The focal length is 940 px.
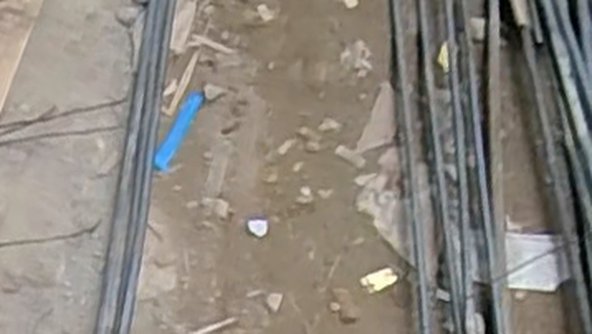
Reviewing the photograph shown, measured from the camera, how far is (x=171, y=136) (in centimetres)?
84.3

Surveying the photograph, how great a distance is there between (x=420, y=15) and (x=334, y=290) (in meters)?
0.328

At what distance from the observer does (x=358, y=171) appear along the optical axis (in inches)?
33.10

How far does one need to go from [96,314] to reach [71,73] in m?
0.235

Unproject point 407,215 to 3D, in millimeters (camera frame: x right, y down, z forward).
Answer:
(93, 41, 822)

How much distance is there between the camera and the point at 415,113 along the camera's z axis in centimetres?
89.2

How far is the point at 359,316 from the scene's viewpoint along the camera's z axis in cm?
76.2

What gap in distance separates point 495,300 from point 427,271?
0.186 feet

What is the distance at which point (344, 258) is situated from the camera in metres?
0.788

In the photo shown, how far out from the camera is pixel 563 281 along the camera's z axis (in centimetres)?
79.6

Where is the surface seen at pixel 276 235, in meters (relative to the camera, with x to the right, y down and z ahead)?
(-0.017, 0.057, 0.793)

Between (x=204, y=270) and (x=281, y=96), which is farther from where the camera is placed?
(x=281, y=96)

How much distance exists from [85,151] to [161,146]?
68 mm

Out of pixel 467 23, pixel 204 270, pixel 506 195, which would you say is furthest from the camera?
pixel 467 23

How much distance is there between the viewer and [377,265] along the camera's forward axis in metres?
0.792

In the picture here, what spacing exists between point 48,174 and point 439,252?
0.333 metres

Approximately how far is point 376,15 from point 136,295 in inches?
15.86

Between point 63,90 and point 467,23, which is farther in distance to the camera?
point 467,23

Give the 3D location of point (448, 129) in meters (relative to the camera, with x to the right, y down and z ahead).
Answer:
(0.138, -0.035, 0.888)

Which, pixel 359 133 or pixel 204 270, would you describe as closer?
pixel 204 270

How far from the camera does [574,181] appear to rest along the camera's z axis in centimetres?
84.1

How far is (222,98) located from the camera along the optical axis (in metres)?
0.883

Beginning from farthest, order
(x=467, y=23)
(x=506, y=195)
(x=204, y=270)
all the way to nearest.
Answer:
1. (x=467, y=23)
2. (x=506, y=195)
3. (x=204, y=270)
